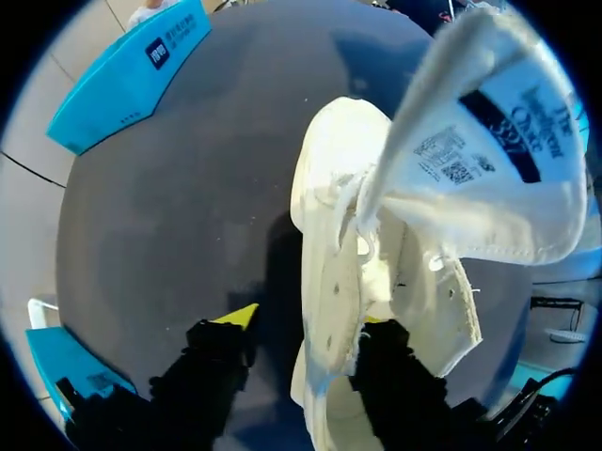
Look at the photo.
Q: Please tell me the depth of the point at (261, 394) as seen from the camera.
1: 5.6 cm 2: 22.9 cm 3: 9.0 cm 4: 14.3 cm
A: 4
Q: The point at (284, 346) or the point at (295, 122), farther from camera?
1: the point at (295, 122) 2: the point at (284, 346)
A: 1
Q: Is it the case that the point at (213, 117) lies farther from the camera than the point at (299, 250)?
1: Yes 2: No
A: 1
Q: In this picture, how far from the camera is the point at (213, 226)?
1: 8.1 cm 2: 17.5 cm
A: 2
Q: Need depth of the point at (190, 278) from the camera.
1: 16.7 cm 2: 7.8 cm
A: 1
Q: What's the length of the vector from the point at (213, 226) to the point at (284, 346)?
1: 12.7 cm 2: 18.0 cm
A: 1
